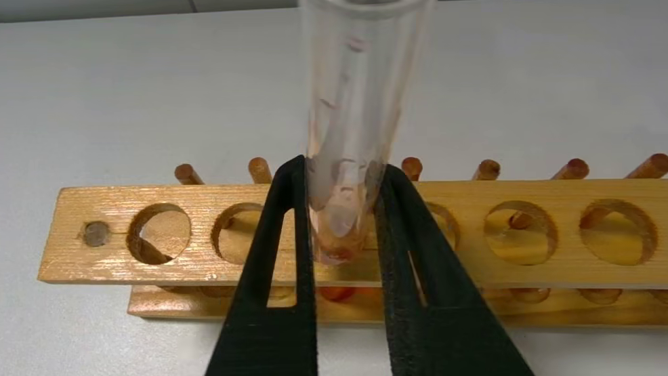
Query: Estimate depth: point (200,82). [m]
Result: 0.294
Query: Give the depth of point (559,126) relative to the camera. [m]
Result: 0.268
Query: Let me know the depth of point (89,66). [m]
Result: 0.307
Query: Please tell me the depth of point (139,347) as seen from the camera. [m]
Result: 0.219
